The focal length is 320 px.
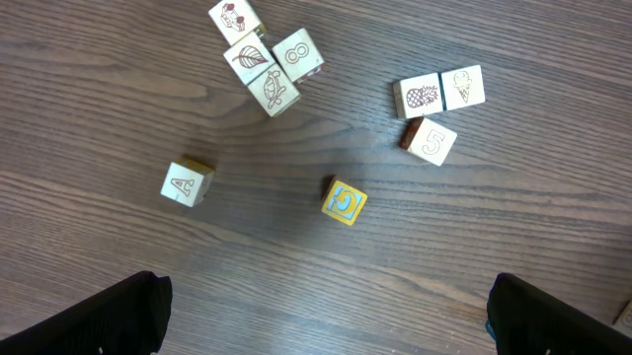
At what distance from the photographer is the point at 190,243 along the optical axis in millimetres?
307

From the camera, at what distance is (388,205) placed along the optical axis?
0.296m

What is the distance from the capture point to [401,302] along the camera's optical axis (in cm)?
31.2

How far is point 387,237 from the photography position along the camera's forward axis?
0.301 m

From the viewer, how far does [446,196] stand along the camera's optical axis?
0.962 ft

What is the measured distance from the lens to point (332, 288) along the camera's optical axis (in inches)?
12.27

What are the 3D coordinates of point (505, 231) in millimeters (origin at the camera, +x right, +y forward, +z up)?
(175, 297, -49)

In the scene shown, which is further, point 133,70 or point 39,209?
point 39,209

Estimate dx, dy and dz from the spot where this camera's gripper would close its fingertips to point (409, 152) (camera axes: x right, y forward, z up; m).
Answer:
(0.075, 0.164, 0.055)

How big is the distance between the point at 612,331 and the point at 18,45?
16.35 inches

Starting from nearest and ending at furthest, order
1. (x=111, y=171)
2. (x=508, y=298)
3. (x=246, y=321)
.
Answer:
(x=508, y=298) → (x=111, y=171) → (x=246, y=321)

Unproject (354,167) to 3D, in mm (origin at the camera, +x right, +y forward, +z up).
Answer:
(33, 291, 11)

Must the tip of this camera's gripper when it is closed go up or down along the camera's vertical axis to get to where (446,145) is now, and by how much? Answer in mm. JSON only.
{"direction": "up", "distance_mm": 60}

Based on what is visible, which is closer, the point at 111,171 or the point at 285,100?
the point at 285,100

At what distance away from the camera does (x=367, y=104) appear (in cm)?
28.1

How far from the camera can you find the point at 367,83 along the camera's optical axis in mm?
278

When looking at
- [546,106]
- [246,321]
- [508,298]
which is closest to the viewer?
[508,298]

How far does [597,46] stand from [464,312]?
0.263m

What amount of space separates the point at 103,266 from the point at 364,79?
30.9cm

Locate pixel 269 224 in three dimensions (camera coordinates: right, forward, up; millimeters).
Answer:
(-45, 302, -43)

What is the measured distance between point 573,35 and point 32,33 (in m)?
0.465

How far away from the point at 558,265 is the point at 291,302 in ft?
0.845

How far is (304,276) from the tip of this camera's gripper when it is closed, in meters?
0.224

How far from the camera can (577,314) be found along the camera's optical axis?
69mm

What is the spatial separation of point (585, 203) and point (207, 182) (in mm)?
344

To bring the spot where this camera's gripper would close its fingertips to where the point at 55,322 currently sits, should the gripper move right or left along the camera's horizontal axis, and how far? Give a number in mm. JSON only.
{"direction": "left", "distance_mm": 51}

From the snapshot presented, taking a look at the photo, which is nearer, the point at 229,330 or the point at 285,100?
the point at 285,100
